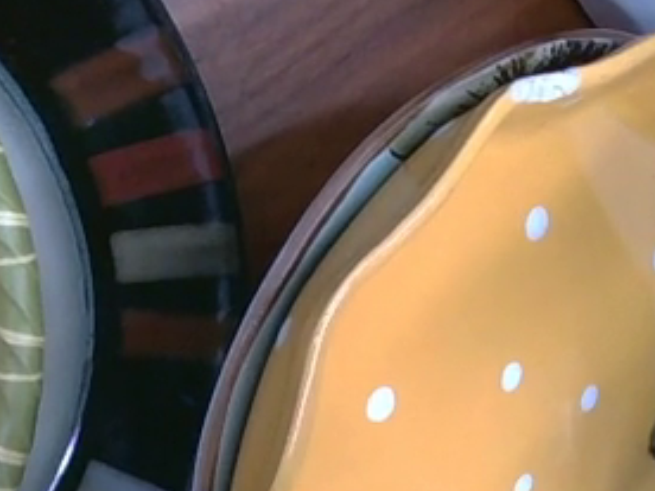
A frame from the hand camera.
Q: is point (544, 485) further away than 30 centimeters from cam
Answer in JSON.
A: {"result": false}
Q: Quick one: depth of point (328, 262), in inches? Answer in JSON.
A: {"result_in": 5.8}
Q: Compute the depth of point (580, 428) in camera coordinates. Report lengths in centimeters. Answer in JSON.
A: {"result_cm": 22.1}
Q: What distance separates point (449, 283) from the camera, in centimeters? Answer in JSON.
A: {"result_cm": 18.2}
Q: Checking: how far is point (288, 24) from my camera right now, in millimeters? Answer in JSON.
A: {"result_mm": 233}
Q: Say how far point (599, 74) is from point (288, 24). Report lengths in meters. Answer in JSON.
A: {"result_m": 0.087}
